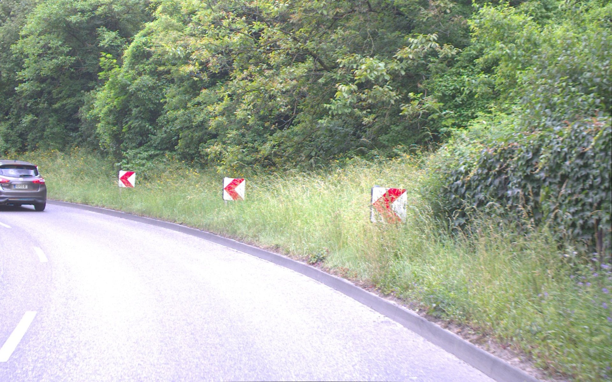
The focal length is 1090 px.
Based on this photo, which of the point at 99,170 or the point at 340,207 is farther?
the point at 99,170

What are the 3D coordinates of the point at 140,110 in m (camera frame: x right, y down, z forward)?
(-5.92, -2.75, 39.49)

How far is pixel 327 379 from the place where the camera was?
26.6 ft

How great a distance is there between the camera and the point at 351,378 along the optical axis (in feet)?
26.9

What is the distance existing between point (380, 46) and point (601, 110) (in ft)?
53.8

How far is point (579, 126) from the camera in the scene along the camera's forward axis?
10.9 m

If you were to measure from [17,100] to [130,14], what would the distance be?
9.15 meters

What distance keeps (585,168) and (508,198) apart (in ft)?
6.97

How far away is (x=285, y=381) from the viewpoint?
26.3 feet

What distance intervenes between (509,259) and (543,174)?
4.09 feet

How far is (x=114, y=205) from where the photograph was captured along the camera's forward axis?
33526 millimetres

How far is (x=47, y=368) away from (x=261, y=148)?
23952mm

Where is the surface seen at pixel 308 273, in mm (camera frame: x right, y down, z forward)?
(67, 1254, 15993)

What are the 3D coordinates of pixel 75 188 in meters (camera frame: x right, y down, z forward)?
(-8.00, 0.07, 38.17)

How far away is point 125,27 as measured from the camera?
4679cm

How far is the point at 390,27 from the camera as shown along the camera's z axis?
25240 mm

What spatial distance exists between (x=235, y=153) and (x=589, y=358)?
25.9 meters

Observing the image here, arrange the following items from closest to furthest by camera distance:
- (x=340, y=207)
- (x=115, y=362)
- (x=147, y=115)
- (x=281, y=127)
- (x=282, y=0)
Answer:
(x=115, y=362) < (x=340, y=207) < (x=282, y=0) < (x=281, y=127) < (x=147, y=115)

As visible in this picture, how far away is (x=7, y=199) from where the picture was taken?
32128mm

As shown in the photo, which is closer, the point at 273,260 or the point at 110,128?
the point at 273,260

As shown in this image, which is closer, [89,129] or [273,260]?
[273,260]

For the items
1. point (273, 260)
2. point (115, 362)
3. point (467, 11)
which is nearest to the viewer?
point (115, 362)

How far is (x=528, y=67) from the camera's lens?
17.4 metres
